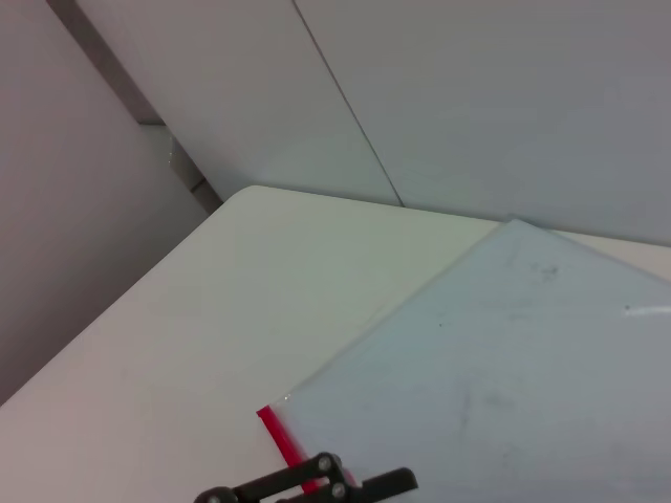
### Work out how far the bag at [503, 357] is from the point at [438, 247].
5.4 inches

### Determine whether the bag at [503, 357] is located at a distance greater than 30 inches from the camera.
no

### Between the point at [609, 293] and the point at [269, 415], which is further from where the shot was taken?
the point at [269, 415]

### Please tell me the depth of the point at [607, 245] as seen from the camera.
16.6 inches

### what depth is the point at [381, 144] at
20.8 inches

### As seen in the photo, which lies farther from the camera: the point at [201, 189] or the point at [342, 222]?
the point at [201, 189]

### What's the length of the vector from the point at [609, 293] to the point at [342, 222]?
11.2 inches

